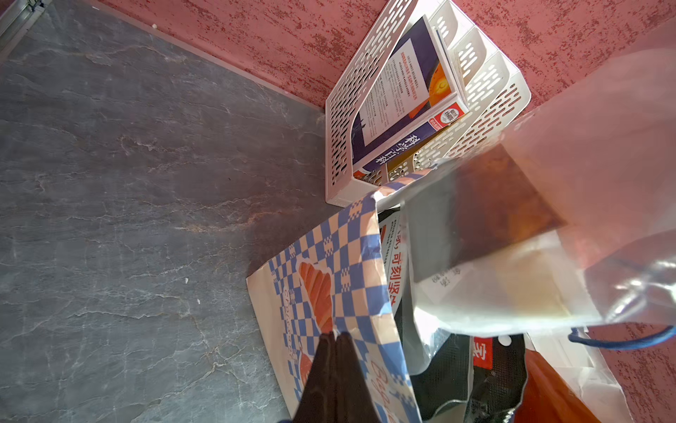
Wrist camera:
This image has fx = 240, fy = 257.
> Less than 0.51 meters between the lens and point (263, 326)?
yes
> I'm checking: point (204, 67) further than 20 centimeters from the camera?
yes
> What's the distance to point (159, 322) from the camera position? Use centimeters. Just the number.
26.9
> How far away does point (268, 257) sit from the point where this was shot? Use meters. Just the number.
0.359
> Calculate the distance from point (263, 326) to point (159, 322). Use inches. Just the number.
4.5
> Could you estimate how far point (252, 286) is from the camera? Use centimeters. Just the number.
31.1
